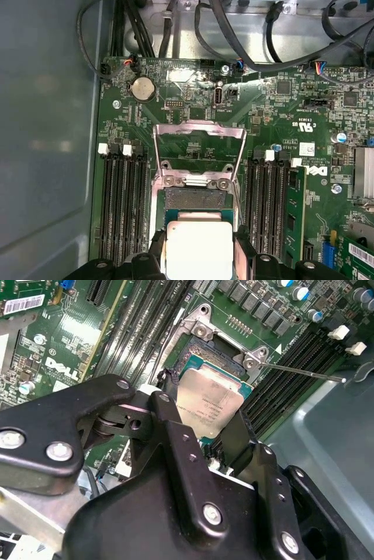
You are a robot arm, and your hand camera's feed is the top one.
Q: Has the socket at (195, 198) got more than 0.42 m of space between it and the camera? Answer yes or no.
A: no
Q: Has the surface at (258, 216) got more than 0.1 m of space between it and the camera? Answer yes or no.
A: yes
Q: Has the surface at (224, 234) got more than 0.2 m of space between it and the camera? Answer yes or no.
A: no
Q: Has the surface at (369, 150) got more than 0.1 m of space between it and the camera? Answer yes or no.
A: yes
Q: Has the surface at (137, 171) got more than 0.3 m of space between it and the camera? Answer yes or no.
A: no
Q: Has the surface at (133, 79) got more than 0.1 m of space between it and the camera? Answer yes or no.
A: yes
